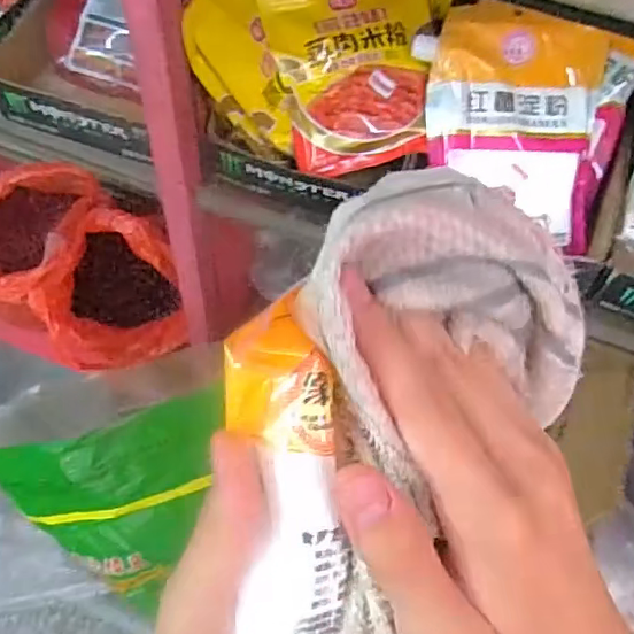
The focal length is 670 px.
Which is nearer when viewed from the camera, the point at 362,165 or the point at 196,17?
the point at 196,17

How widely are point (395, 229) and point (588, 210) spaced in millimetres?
459

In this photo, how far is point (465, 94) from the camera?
1.826 ft

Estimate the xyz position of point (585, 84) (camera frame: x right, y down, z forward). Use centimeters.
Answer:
(22.2, -19.3, 55.5)

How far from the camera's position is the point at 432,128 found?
56.7 centimetres

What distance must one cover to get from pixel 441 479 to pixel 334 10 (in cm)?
47.5

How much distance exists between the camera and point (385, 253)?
8.01 inches

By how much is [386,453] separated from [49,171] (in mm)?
943

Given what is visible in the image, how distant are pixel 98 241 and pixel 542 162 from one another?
0.684 m

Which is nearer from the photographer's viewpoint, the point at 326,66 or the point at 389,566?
the point at 389,566

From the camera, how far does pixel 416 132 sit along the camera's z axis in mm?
566

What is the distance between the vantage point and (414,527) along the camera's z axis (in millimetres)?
195

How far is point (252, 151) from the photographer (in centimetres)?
56.3

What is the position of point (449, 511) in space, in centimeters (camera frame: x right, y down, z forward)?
(4.0, 5.8, 20.2)

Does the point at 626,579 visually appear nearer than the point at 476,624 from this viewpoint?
No

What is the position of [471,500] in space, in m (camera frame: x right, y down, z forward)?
(0.045, 0.054, 0.199)

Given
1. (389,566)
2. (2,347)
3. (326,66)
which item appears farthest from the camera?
(2,347)

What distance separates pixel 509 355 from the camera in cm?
25.1

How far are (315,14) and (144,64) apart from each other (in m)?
0.171

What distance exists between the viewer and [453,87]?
0.556 meters

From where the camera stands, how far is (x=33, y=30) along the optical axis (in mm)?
624

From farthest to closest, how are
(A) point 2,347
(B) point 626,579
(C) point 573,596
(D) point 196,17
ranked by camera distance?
(A) point 2,347 > (B) point 626,579 > (D) point 196,17 > (C) point 573,596

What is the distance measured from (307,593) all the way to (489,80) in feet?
1.546
